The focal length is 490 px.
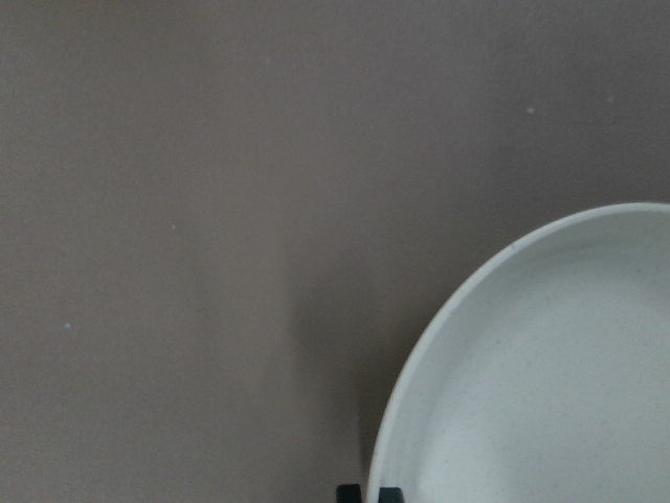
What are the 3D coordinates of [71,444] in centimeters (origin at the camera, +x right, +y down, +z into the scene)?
(-8.7, 6.2, 15.9)

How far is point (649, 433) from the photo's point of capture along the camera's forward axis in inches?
7.14

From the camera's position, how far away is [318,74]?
7.11 inches

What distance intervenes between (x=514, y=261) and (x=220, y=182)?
0.106 meters

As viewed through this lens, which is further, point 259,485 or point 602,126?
point 602,126

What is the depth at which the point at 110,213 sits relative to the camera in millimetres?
166

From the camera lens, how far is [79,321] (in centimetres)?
16.2

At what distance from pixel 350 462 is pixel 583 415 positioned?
8.8cm

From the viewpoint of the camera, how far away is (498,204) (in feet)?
0.614

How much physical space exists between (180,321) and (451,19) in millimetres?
153

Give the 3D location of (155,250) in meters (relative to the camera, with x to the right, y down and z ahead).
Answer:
(-0.062, -0.001, 0.167)

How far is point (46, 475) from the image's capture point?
0.516ft

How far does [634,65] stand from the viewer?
0.203 meters

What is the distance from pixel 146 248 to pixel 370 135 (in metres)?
0.090

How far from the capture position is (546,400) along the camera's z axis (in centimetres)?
17.9

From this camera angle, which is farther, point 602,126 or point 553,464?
point 602,126

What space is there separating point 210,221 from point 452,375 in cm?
10.1

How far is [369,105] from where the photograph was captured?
183 millimetres

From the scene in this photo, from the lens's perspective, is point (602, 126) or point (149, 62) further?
point (602, 126)

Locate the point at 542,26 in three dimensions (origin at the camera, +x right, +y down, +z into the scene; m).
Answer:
(0.084, -0.092, 0.197)

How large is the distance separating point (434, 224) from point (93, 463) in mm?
143
